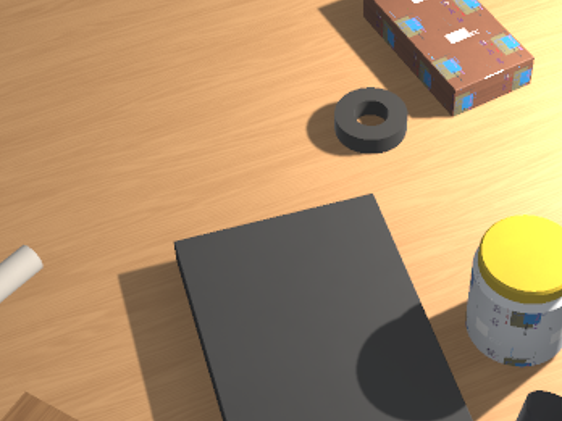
A straight line from the spot at column 201, row 34 to the jar at column 524, row 291 would be 47.5 cm long.
The jar at column 524, row 291 is at a depth of 90.4 cm.
The 3D distance between the spot at column 351, row 352 and the box at column 448, row 39 comes to 35.4 cm.
Going straight from the spot at column 293, row 220 to the spot at column 317, row 354 covers 13.3 cm.
Measured from the camera, the box at column 448, row 39 is 116.6 cm away.
Measured in 3D, the distance from the spot at column 84, row 354 to the spot at column 465, row 75 is 41.9 cm.
The distance from the camera to the spot at column 351, row 352 is 95.9 cm.
The spot at column 201, row 34 is at a depth of 123.3 cm.
